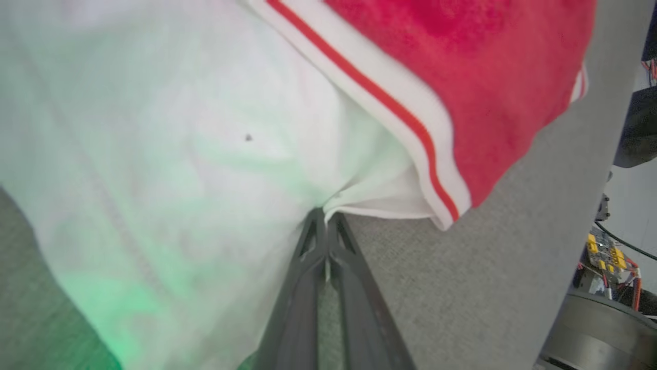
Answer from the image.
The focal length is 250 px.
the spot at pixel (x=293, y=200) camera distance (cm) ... 10
